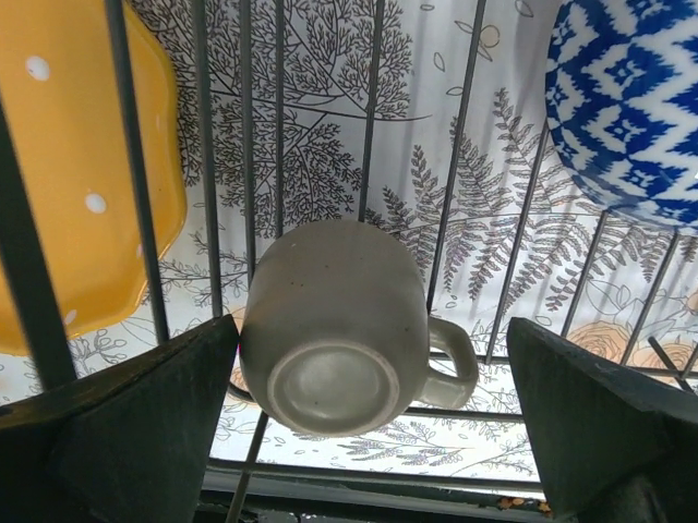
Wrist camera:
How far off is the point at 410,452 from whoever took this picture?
26.5 centimeters
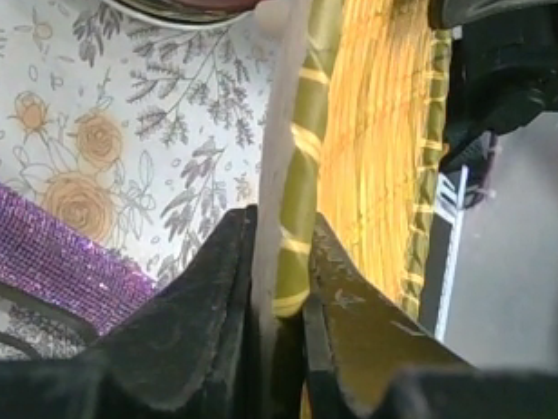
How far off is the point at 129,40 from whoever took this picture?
44.2 centimeters
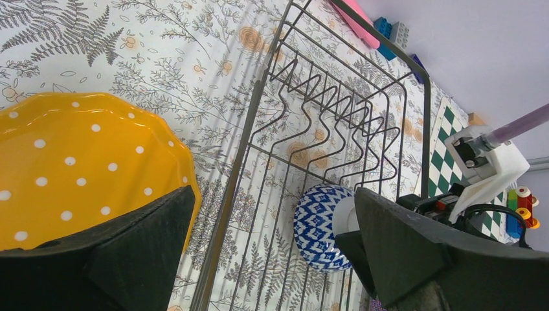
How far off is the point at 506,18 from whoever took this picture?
50.1 centimeters
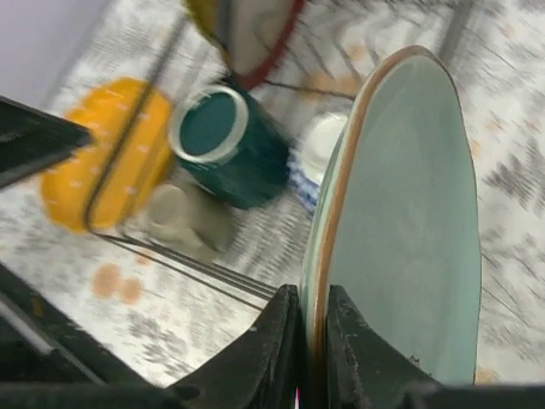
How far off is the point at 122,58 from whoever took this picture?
70.2 centimeters
